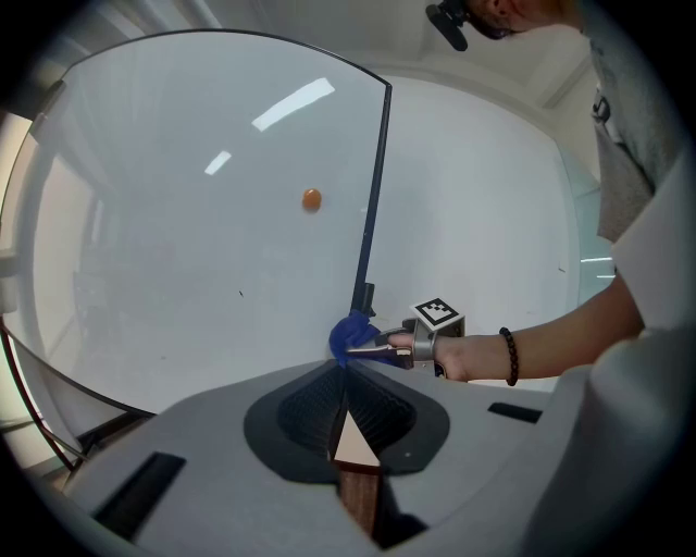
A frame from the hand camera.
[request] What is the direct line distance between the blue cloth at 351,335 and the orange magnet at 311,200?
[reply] 9.3 inches
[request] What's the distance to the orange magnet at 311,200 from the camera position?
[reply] 9.8 inches
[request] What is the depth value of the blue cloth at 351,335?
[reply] 10.8 inches
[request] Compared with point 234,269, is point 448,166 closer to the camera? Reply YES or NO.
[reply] NO
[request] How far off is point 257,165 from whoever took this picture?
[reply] 7.9 inches
